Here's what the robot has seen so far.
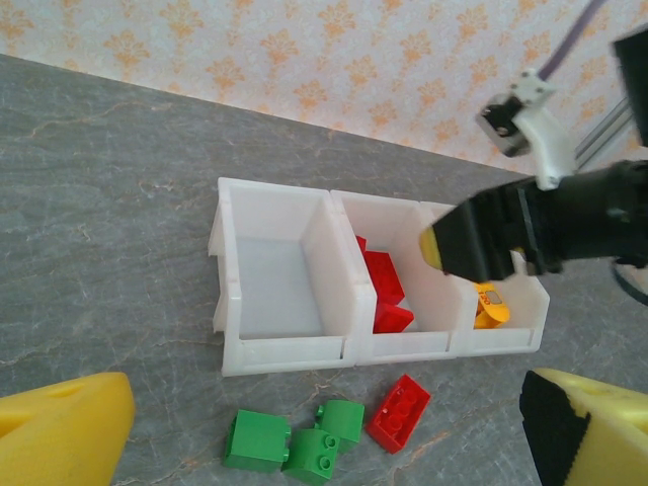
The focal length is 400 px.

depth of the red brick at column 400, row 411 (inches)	14
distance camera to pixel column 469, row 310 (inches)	16
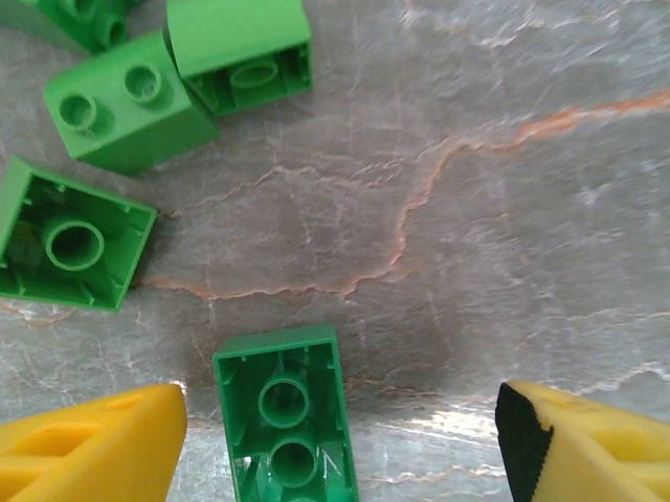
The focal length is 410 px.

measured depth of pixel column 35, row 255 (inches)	4
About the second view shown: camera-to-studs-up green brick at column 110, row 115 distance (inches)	4
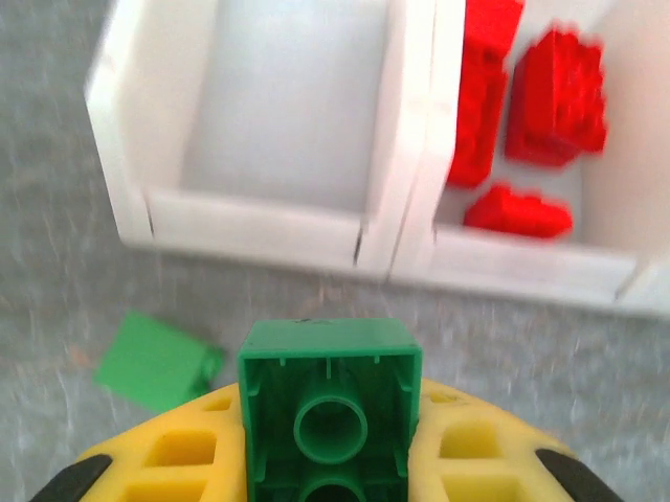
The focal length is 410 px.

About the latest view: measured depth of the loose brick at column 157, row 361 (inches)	7
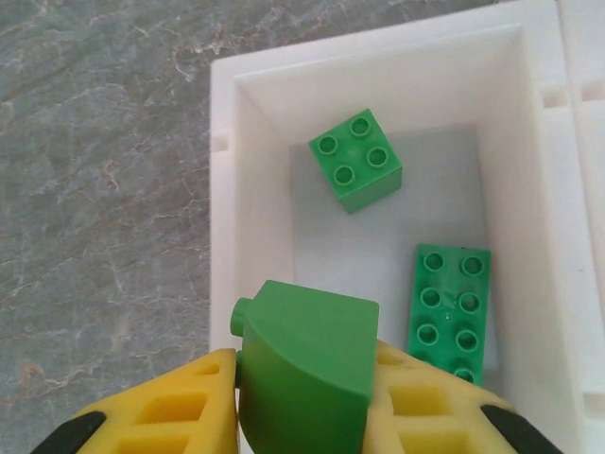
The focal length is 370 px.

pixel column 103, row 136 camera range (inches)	10
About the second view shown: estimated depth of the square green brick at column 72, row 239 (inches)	4
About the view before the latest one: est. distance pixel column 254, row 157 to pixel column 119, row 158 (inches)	3
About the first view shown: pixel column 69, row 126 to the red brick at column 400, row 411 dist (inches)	19
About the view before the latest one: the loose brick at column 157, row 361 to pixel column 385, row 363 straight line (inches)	5
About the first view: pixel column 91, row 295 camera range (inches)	14
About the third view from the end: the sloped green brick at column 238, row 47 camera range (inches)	4
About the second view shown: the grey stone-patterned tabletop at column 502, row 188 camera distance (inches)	5
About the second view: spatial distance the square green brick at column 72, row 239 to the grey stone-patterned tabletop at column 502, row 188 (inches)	5
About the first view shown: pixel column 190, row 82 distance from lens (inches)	24
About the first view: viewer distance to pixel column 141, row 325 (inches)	14
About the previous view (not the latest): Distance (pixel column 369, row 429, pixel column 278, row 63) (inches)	8
